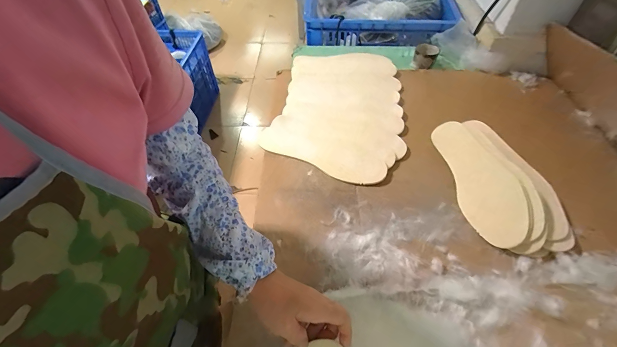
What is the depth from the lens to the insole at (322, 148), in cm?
60.9
